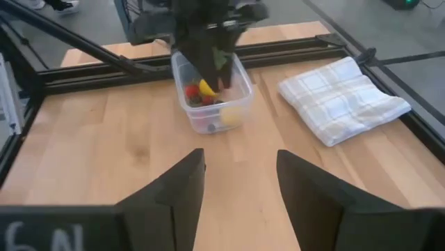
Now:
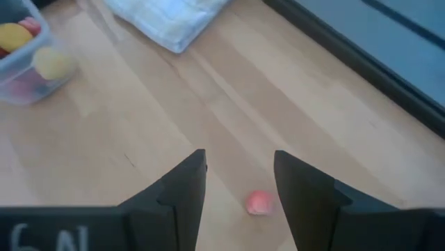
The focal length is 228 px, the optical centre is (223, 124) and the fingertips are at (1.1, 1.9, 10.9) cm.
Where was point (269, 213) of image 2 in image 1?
out of view
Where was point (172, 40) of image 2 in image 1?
[330, 135]
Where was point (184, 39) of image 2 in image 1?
[340, 138]
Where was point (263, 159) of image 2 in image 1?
out of view
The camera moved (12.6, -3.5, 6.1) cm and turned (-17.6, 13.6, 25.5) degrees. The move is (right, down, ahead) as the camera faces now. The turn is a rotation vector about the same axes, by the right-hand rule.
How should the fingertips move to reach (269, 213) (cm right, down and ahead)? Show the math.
In image 1: out of view, so can't triangulate
Estimated depth ≈ 25.0 cm
Right of the camera = (x - centre x) * depth / focal length = (269 - 223) * 25.0 / 228 = 5.0 cm
Down from the camera = (y - centre y) * depth / focal length = (213 - 124) * 25.0 / 228 = 9.8 cm
Offset = (right, down, depth) - fingertips = (5.0, 9.8, 25.0) - (1.1, 1.9, 10.9) = (3.9, 7.9, 14.1) cm
Is that point where the fingertips would close? no
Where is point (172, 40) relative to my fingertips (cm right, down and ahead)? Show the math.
In image 1: (330, 135)
Lens distortion: small
Without the rotation = (330, 135) rotated by (17.6, -13.6, -25.5) degrees = (254, 32)
Disparity in x = 254 - 172 = 82 px
Pixels from centre = 254 - 223 = 31 px
Depth = (focal length * move right - pixels from centre * move ahead) / disparity = (228 * 12.6 - 31 * 6.1) / 82 = (2872.8 - 189.1) / 82 = 2683.7 / 82 = 32.7 cm
Right of the camera = (x - centre x) * depth / focal length = (172 - 223) * 32.7 / 228 = -7.3 cm
Down from the camera = (y - centre y) * depth / focal length = (40 - 124) * 32.7 / 228 = -12.0 cm
Offset = (right, down, depth) - fingertips = (-7.3, -12.0, 32.7) - (1.1, 1.9, 10.9) = (-8.4, -13.9, 21.8) cm
Is that point where the fingertips would close? no
